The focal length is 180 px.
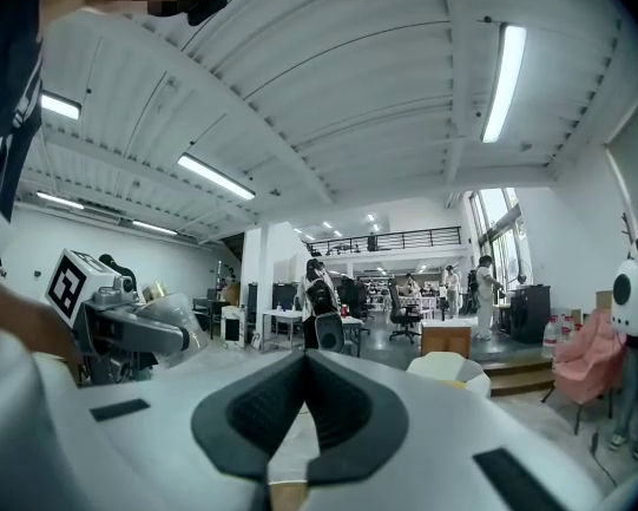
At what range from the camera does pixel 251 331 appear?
139.52 inches

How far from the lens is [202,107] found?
129.6 centimetres

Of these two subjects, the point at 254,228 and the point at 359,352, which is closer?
the point at 359,352

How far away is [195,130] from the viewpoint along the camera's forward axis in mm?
1551

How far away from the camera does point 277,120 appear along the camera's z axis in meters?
1.638

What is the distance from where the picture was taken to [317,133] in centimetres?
185.5

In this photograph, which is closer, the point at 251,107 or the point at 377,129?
the point at 251,107

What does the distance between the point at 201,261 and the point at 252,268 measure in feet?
7.681

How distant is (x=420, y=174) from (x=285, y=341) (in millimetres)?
3660

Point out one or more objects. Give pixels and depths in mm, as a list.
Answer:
- container (169, 310): 143 mm

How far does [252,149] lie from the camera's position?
2019 mm

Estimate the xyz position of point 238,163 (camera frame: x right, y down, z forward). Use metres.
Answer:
(-1.128, -1.330, 2.248)

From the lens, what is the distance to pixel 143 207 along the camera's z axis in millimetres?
2997

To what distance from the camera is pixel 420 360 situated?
176.9 cm

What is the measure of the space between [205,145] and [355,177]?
220.1 cm

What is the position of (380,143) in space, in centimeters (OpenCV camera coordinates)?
(77.3, -138.2, 196.9)

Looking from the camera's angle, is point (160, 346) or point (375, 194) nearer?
point (160, 346)

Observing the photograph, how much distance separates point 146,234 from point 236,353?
168.79 inches
